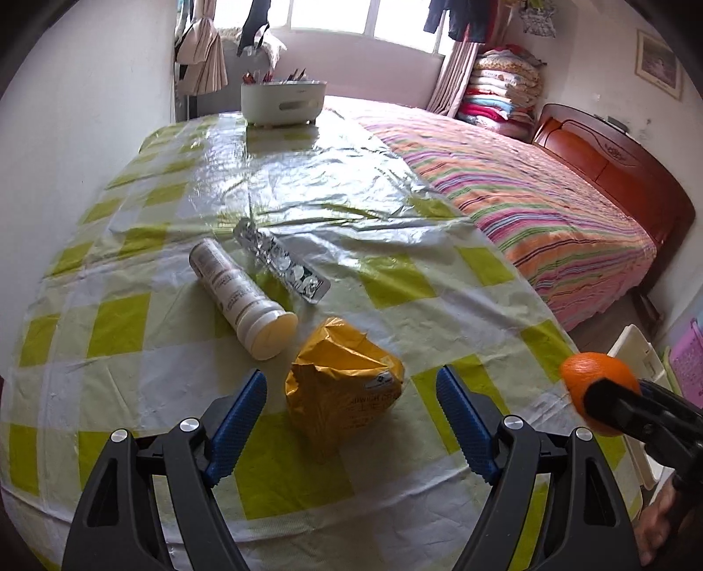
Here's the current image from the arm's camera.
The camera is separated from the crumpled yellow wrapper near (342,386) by 4 inches.
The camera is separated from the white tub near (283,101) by 19 inches.
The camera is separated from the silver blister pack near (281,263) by 8 inches.
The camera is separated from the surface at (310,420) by 4 inches.
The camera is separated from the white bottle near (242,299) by 6 inches.
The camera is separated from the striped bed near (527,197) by 17 inches.
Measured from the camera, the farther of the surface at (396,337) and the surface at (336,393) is the surface at (396,337).
